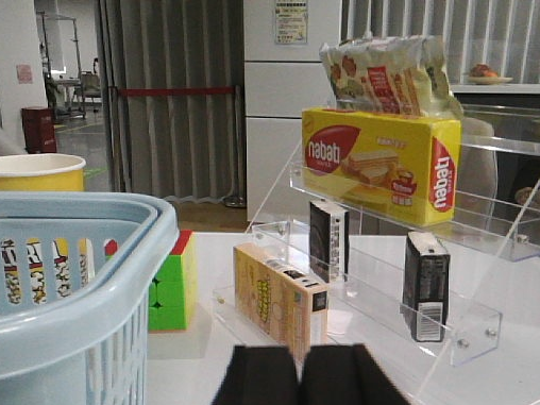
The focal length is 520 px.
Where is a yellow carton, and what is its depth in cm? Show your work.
Position in the image: (389, 164)
Edges: (374, 210), (383, 112)
Apparent size = √((383 − 374)² + (210 − 112)²) = 98 px
True size ≈ 9.4 cm
Depth = focal length × true size ÷ apparent size = 520 × 9.4 ÷ 98 = 49.9 cm
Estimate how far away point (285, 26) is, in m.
3.126
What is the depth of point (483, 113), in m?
0.462
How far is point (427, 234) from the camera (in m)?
0.427
